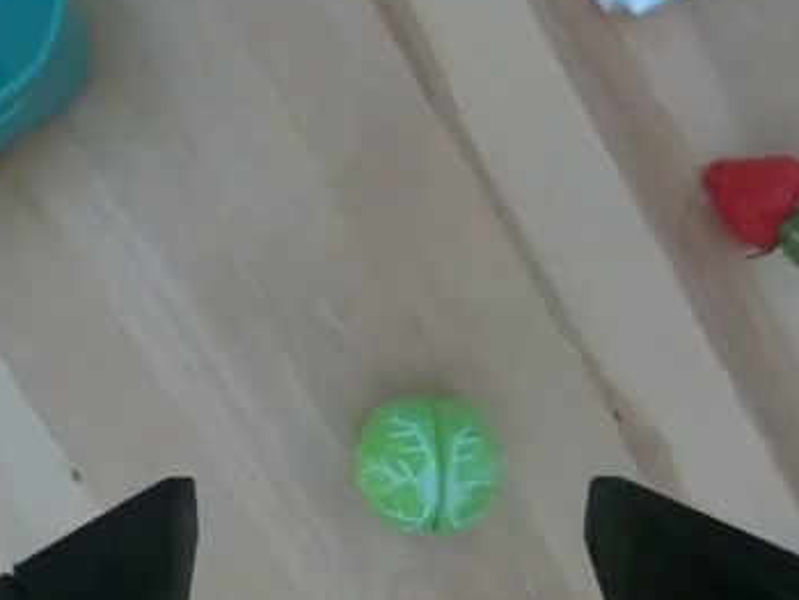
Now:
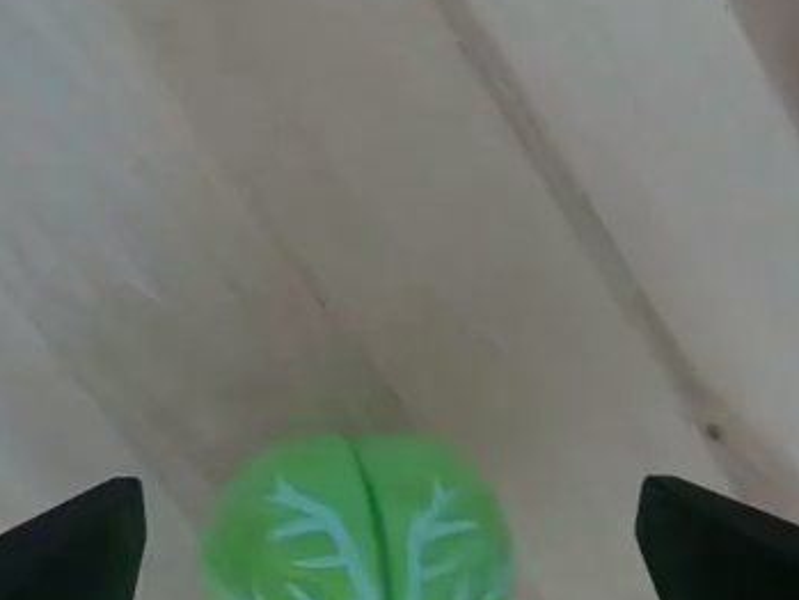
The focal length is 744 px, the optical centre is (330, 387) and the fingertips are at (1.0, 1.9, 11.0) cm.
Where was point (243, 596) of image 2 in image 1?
[376, 461]
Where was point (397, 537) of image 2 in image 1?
[447, 441]
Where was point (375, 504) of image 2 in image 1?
[437, 427]
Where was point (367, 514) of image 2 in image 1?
[433, 430]
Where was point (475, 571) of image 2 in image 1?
[481, 459]
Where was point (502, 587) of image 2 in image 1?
[494, 468]
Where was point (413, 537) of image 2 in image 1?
[454, 442]
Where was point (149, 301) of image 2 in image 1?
[333, 327]
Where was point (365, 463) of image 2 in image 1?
[435, 409]
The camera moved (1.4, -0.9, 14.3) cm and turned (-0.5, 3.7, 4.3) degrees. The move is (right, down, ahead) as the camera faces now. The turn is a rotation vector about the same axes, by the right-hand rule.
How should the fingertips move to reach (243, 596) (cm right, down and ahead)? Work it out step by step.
In image 1: (376, 461)
Lens distortion: small
Without the rotation = (376, 461) rotated by (0.5, -3.7, -4.3) degrees = (333, 452)
Shift in y = 452 - 596 = -144 px
Pixels from centre = 452 - 387 = 65 px
Depth = (focal length * move down - pixels from centre * move ahead) / shift = (744 * (-0.9) - 65 * 14.3) / (-144) = (-669.6 - 929.5) / (-144) = -1599.1 / (-144) = 11.1 cm
Right of the camera = (x - centre x) * depth / focal length = (243 - 330) * 11.1 / 744 = -1.3 cm
Down from the camera = (y - centre y) * depth / focal length = (596 - 387) * 11.1 / 744 = 3.1 cm
Offset = (right, down, depth) - fingertips = (-1.3, 3.1, 11.1) - (1.0, 1.9, 11.0) = (-2.3, 1.2, 0.1) cm
Between the fingers? maybe
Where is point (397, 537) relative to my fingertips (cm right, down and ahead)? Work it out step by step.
In image 1: (447, 441)
Lens distortion: small
Without the rotation = (447, 441) rotated by (0.5, -3.7, -4.3) degrees = (402, 427)
Shift in y = 427 - 537 = -110 px
Pixels from centre = 427 - 387 = 40 px
Depth = (focal length * move down - pixels from centre * move ahead) / shift = (744 * (-0.9) - 40 * 14.3) / (-110) = (-669.6 - 572) / (-110) = -1241.6 / (-110) = 11.3 cm
Right of the camera = (x - centre x) * depth / focal length = (397 - 330) * 11.3 / 744 = 1.0 cm
Down from the camera = (y - centre y) * depth / focal length = (537 - 387) * 11.3 / 744 = 2.3 cm
Offset = (right, down, depth) - fingertips = (1.0, 2.3, 11.3) - (1.0, 1.9, 11.0) = (0.0, 0.4, 0.3) cm
Between the fingers? yes
